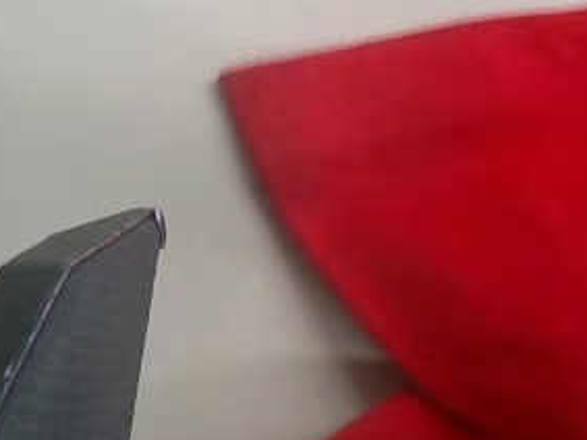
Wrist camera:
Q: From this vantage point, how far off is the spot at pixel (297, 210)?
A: The spot at pixel (297, 210) has a depth from the camera of 14.0 centimeters.
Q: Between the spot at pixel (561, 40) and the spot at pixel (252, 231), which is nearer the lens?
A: Between the spot at pixel (252, 231) and the spot at pixel (561, 40), the one that comes first in depth is the spot at pixel (252, 231).
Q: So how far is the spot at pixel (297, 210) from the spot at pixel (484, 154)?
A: A straight line from the spot at pixel (297, 210) to the spot at pixel (484, 154) would be 3.6 centimeters long.
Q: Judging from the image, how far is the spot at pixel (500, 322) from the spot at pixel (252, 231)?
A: The distance from the spot at pixel (500, 322) to the spot at pixel (252, 231) is 4.4 centimeters.
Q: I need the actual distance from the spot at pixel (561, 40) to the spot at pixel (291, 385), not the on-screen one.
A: Going straight from the spot at pixel (561, 40) to the spot at pixel (291, 385) covers 9.9 centimeters.
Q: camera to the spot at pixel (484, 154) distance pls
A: The spot at pixel (484, 154) has a depth from the camera of 14.5 centimeters.
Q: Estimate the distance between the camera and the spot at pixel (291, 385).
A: From where the picture was taken, the spot at pixel (291, 385) is about 13.4 centimeters away.
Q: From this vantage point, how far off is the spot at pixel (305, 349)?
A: In this image, the depth of the spot at pixel (305, 349) is roughly 13.6 centimeters.
